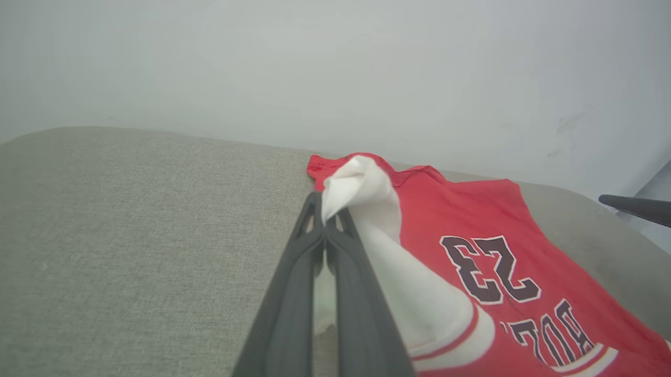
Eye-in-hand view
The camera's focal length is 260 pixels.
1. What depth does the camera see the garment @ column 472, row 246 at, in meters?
Somewhere near 0.294 m.
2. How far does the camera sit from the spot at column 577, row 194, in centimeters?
55.6 cm or so.
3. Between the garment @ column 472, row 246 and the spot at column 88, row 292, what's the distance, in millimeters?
Roughly 355 mm.
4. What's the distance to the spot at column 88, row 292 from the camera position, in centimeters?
I'd say 17.1 cm.
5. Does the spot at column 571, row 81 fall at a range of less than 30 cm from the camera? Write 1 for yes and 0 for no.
0
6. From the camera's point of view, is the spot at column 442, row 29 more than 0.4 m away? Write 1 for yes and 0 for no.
1
